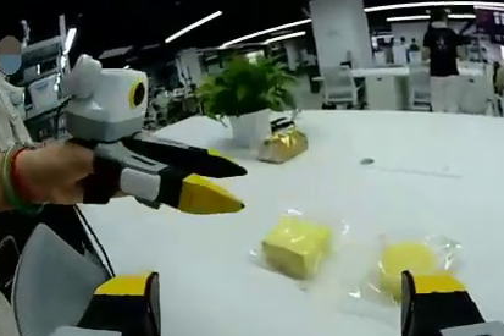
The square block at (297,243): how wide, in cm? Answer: 9 centimetres
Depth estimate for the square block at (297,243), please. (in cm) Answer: 35 centimetres
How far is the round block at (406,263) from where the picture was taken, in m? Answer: 0.27 metres
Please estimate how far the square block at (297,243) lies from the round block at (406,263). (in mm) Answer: 153 millimetres
